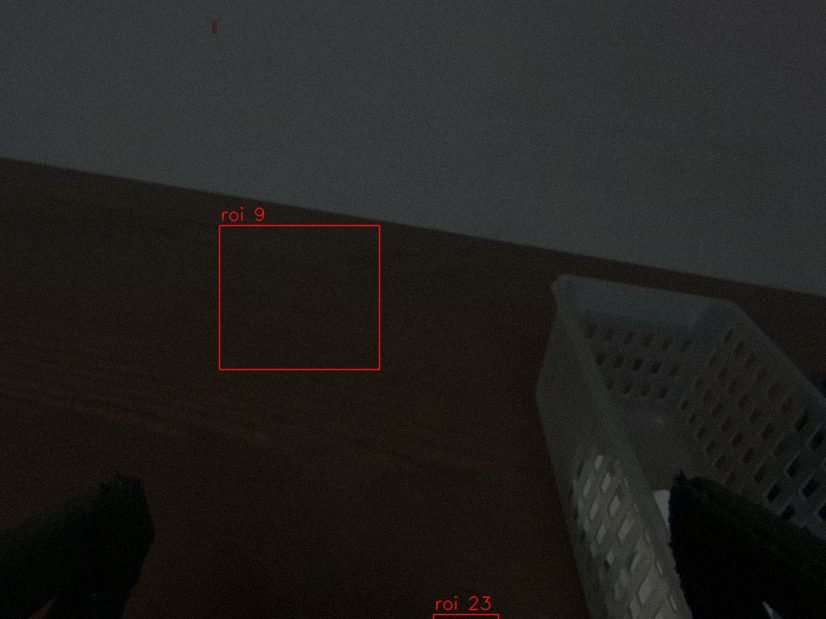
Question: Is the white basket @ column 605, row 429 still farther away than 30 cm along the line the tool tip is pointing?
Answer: No

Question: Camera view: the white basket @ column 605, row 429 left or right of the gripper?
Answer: Right

